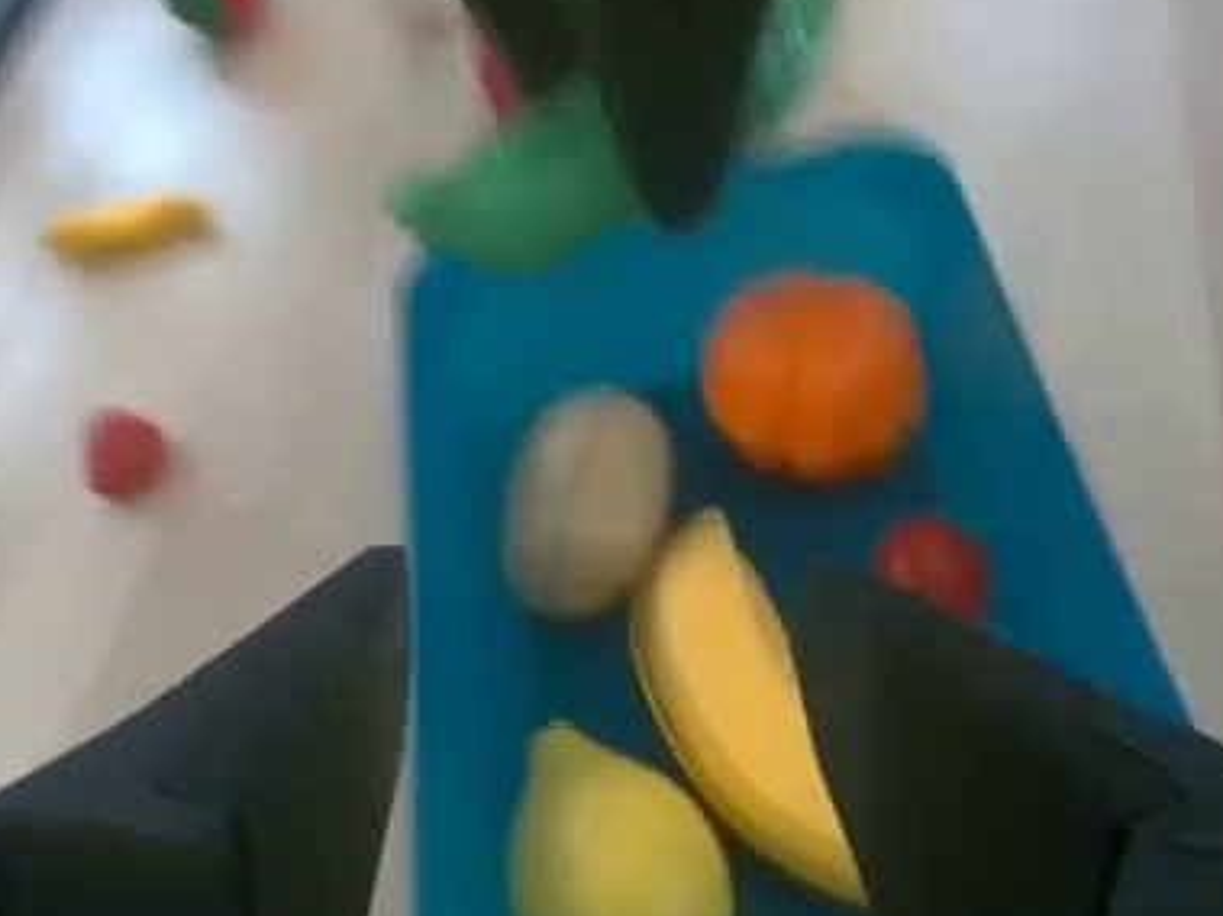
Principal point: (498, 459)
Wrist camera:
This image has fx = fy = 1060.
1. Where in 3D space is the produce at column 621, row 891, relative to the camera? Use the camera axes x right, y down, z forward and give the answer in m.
(0.024, 0.083, 0.198)
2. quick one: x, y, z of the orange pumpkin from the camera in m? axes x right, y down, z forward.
(0.074, -0.016, 0.241)
